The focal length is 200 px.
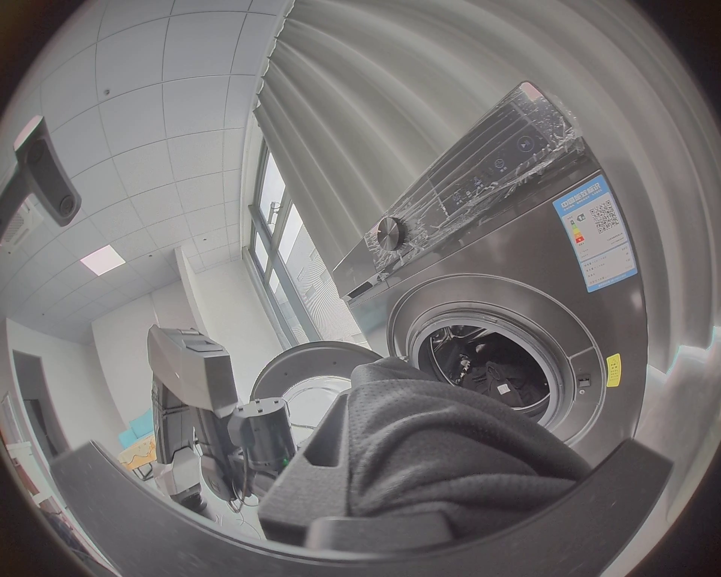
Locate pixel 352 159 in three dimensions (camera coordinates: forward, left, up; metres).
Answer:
(0.829, 0.040, 0.617)

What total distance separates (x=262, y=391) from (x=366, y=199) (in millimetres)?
863

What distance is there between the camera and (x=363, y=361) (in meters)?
0.459

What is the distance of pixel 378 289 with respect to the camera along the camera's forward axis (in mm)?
427

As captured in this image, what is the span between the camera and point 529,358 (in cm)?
35.1

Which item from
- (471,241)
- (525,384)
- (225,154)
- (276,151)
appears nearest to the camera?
(471,241)

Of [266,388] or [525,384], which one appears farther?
[266,388]

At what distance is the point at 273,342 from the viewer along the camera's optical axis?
11.303 feet

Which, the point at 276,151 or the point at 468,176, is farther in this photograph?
the point at 276,151

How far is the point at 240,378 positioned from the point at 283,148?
353.0cm

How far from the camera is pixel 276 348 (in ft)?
11.283

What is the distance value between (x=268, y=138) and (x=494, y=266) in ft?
6.230

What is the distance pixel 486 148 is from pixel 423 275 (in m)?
0.209

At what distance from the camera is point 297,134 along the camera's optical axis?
1.007 metres

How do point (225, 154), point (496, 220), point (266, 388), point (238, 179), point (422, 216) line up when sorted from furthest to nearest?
point (238, 179) → point (225, 154) → point (266, 388) → point (422, 216) → point (496, 220)

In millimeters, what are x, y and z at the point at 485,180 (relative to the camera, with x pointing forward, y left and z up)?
(185, -144, 126)

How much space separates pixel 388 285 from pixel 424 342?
146 millimetres

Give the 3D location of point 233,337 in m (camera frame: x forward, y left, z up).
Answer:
(3.153, 2.352, -0.899)

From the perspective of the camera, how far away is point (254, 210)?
274.5 centimetres

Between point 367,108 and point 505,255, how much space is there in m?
0.914

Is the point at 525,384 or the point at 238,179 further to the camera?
the point at 238,179

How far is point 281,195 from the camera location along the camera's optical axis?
2.031 meters

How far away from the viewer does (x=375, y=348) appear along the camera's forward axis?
549 mm
